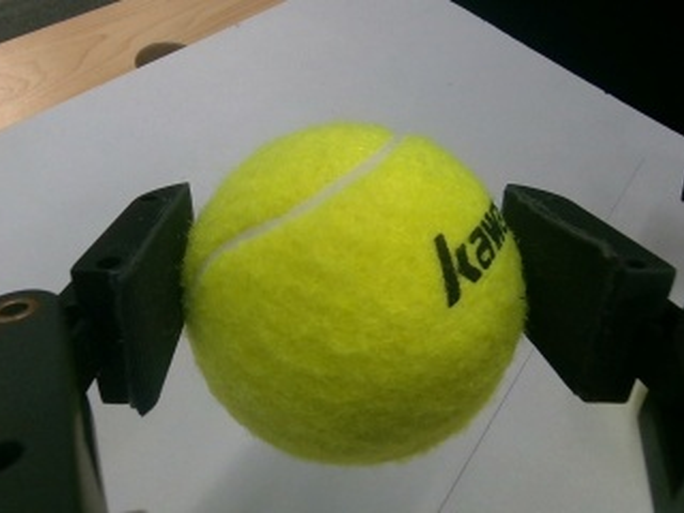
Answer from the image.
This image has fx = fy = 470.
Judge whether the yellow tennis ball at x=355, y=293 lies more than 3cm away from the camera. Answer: Yes
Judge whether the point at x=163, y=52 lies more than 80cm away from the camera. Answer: No
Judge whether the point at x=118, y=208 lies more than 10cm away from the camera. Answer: Yes
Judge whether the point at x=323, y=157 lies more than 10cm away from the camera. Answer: No
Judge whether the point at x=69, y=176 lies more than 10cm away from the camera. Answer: Yes
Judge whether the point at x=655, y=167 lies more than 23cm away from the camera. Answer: Yes
